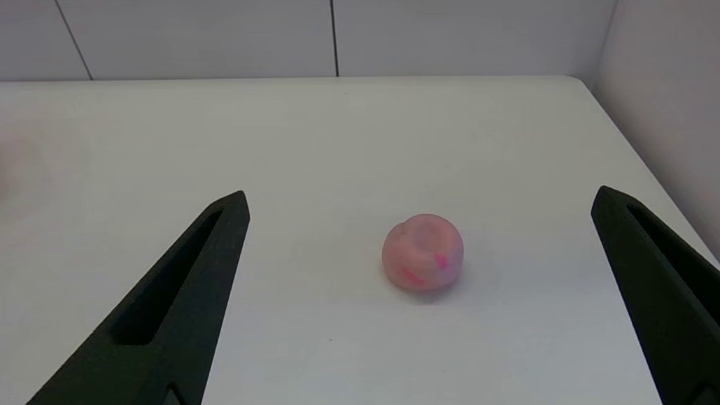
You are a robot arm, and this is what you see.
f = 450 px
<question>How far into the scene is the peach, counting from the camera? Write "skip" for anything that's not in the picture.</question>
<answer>13.2 inches</answer>
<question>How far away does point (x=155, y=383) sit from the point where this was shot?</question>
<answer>2.8 inches</answer>
